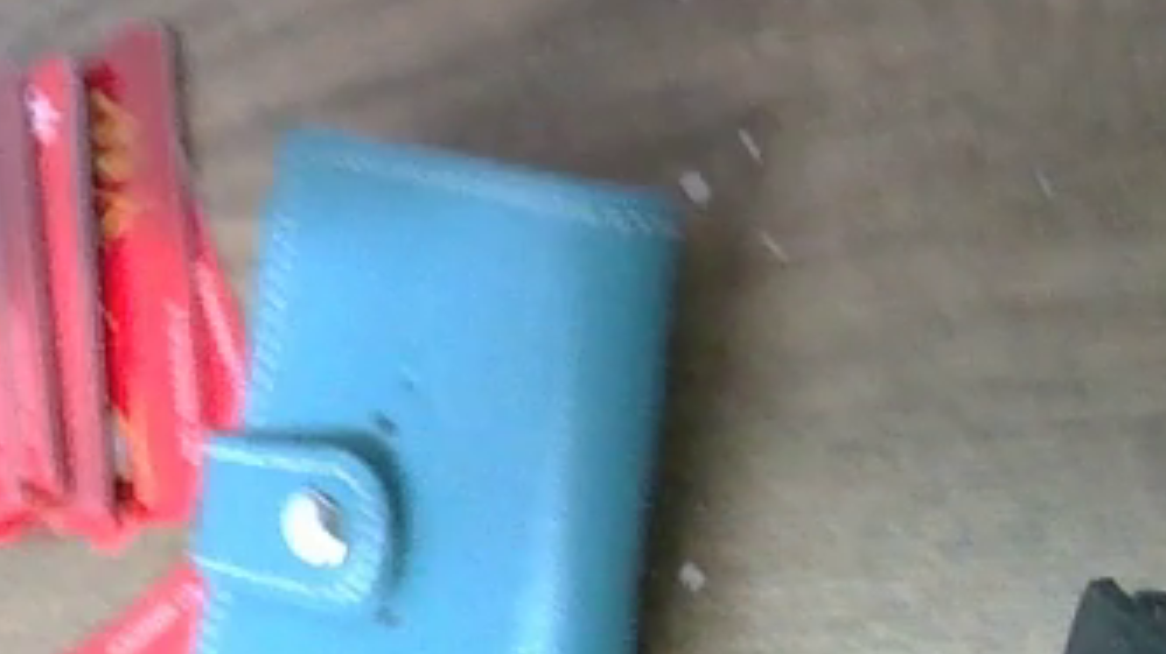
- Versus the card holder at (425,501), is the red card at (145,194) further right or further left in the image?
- Left
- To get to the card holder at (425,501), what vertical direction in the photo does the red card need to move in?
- Down
